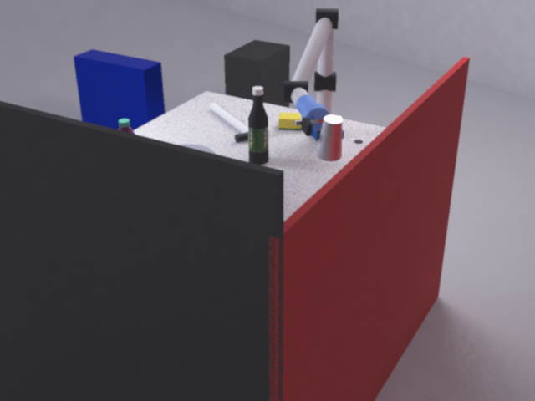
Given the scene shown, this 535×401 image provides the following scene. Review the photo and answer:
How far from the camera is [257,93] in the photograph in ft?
6.871

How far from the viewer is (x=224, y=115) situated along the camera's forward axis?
2478 millimetres

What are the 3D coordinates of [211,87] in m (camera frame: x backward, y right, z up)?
(-4.564, -0.347, 0.708)

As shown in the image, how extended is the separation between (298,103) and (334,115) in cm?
17.6

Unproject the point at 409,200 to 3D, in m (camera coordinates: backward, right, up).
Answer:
(-1.988, 0.386, -0.001)

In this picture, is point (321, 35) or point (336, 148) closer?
point (336, 148)

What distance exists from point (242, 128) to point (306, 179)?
37.6 cm

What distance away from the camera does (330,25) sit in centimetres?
219.4

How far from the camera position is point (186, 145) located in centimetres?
227.1

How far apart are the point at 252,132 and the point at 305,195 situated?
10.63 inches

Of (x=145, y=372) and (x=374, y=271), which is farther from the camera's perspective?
(x=374, y=271)

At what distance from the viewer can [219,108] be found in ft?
8.282

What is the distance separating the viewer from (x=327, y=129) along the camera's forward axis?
181.9 centimetres

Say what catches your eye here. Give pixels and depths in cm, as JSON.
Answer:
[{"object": "sponge", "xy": [288, 121], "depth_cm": 240.0}, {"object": "cup", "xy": [330, 139], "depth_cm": 182.7}]

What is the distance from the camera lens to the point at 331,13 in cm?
219.4

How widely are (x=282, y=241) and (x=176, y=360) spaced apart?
0.453 meters

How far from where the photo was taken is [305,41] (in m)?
5.425
